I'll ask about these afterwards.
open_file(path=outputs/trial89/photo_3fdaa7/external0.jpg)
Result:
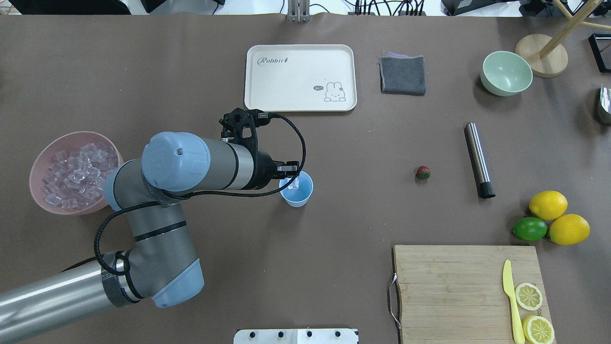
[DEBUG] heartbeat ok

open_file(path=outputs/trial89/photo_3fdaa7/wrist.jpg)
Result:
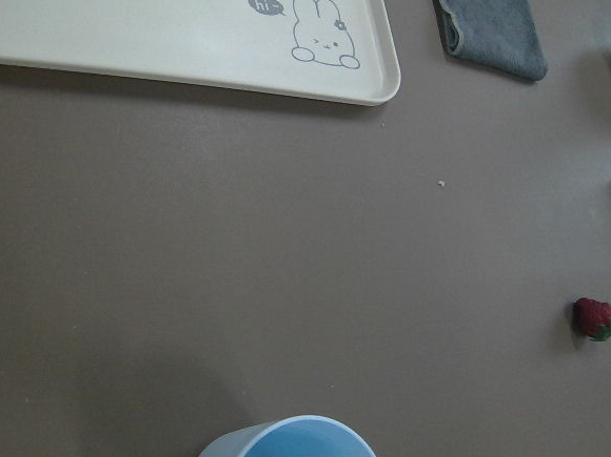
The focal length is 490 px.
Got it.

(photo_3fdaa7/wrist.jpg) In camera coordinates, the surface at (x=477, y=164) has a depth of 418 millimetres.
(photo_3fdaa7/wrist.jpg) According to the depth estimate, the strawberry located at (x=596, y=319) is 398 millimetres from the camera.
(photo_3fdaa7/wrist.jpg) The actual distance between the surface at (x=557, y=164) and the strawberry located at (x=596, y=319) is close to 153 millimetres.
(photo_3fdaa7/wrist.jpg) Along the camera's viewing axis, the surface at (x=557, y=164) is 470 millimetres out.
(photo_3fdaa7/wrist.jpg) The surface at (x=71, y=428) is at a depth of 229 millimetres.
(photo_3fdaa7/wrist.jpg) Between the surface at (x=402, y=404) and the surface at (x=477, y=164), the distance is 214 millimetres.
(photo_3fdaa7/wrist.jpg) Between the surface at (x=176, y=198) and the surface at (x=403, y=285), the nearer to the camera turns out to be the surface at (x=176, y=198).
